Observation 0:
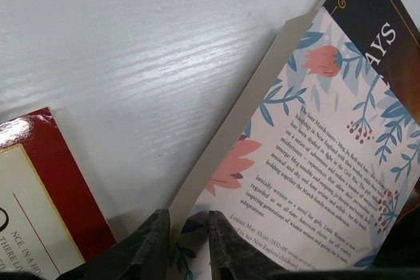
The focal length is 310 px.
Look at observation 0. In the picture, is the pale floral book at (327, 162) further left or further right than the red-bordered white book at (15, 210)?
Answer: Right.
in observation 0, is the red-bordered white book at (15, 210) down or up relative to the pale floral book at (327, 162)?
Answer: Down.
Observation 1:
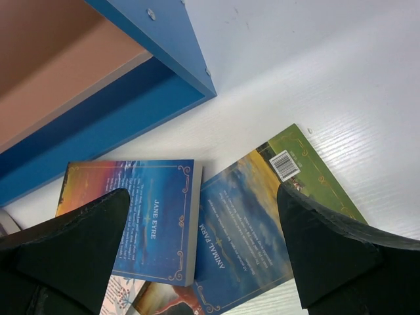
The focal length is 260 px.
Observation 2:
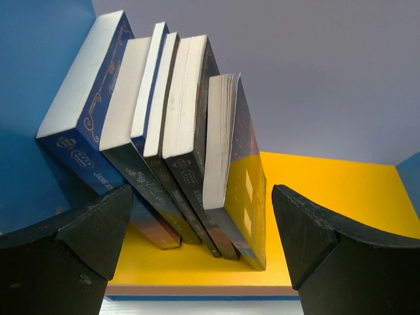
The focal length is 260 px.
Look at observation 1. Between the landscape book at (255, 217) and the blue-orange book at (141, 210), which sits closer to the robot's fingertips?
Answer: The landscape book.
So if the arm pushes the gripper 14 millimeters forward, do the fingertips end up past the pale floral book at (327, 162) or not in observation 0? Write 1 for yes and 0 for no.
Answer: 0
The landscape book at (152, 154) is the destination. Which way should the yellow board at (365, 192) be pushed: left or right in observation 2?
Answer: Left.
